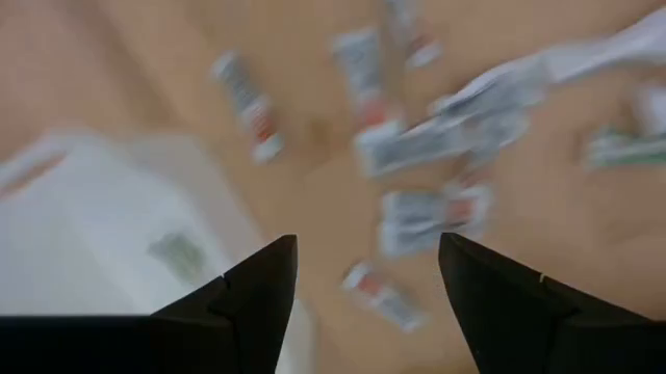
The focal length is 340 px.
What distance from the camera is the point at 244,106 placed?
0.21 m

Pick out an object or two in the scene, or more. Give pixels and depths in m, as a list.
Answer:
- tray [94,239]: 0.243 m

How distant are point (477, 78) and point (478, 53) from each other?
1.3cm

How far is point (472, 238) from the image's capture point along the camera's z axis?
8.49 inches

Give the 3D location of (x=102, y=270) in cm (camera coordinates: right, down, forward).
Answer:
(-17.2, 6.1, 24.7)

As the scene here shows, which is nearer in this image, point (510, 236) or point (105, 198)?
point (510, 236)

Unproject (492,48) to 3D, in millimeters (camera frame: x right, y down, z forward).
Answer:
(86, -77, 183)

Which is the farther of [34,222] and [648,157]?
[34,222]

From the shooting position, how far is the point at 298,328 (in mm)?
251

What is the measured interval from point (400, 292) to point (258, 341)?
17.8cm

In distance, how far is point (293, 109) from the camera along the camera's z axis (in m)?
0.20

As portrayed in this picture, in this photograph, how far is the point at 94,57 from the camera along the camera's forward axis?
20.7 centimetres

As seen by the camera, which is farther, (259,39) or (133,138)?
(133,138)

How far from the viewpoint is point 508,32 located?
18.0cm

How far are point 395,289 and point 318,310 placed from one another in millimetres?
58

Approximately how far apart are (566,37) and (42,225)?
1.139 feet

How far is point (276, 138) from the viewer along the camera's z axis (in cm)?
21.0

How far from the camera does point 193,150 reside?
0.22 meters
